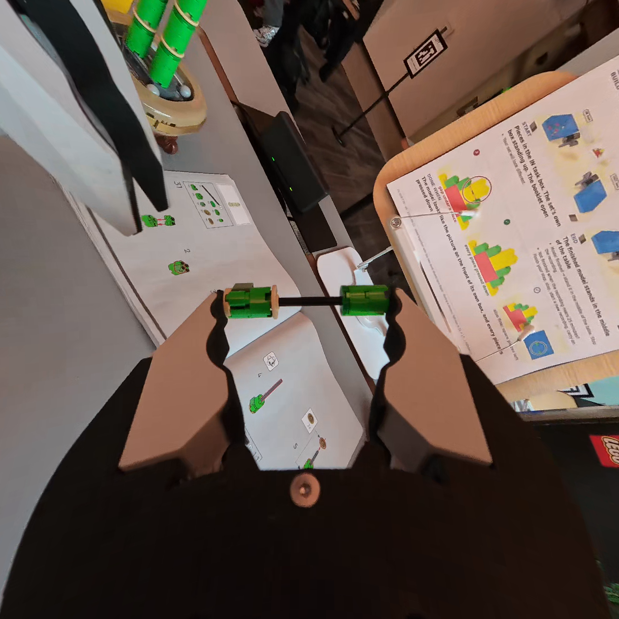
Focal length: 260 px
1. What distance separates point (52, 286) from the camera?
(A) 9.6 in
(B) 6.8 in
B
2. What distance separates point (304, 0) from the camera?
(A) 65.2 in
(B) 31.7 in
A
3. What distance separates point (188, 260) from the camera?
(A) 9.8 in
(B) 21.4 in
A
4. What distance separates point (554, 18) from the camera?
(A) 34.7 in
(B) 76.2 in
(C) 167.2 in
C
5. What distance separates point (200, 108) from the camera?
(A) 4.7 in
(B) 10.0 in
B
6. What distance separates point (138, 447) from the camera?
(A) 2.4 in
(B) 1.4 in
A
